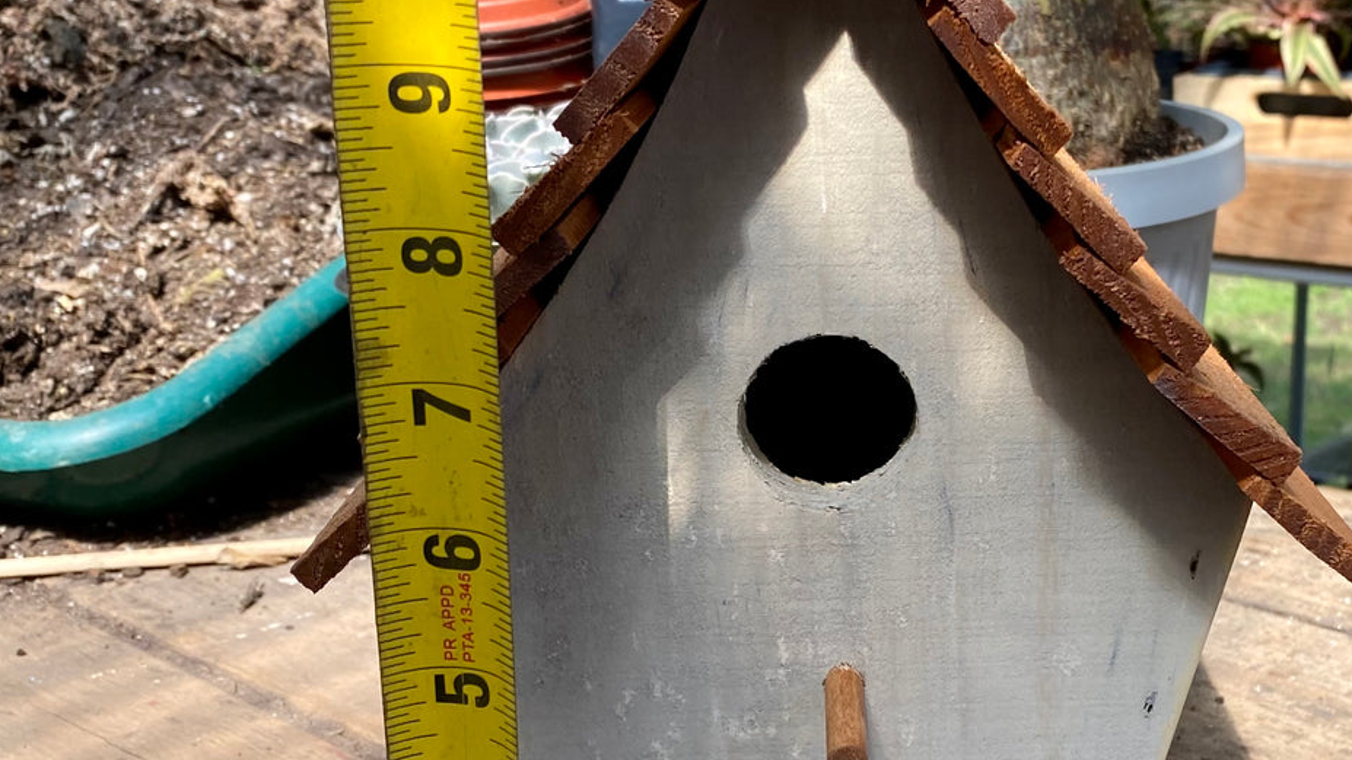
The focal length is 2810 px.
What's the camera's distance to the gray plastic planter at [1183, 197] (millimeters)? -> Depth: 785 millimeters.
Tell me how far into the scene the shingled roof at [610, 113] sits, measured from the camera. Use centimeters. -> Roughly 54.5 centimeters from the viewpoint.
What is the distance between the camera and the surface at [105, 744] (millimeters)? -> Its depth is about 757 millimeters.
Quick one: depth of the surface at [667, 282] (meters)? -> Roughly 0.574 meters from the viewpoint.
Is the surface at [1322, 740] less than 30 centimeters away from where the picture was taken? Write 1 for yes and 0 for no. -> 0
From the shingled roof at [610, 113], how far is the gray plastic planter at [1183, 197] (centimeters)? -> 28.0 centimeters
